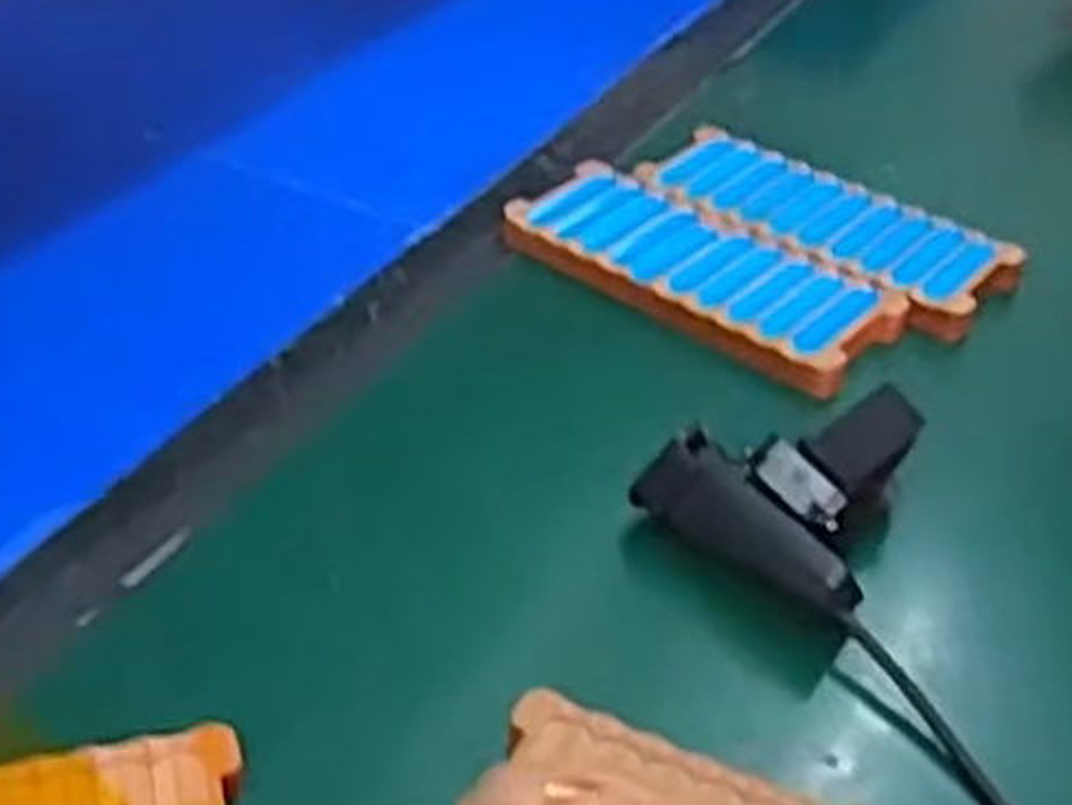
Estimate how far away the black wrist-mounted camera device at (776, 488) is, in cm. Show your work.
Edge pixels: (635, 476), (861, 601)
True span ~ 9.2 cm
Span in pixels = sqrt((861 - 635)**2 + (601 - 476)**2) = 258 px
Focal length ~ 1510 px
Depth = focal length * true span / span in pixels = 1510 * 9.2 / 258 = 53.8 cm
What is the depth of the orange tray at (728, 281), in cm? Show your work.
Edge pixels: (517, 198), (860, 355)
True span ~ 17.0 cm
Span in pixels = sqrt((860 - 517)**2 + (355 - 198)**2) = 377 px
Depth = focal length * true span / span in pixels = 1510 * 17.0 / 377 = 68.1 cm
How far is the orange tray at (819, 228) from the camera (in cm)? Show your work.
Edge pixels: (653, 164), (991, 297)
True span ~ 17.4 cm
Span in pixels = sqrt((991 - 653)**2 + (297 - 164)**2) = 363 px
Depth = focal length * true span / span in pixels = 1510 * 17.4 / 363 = 72.4 cm
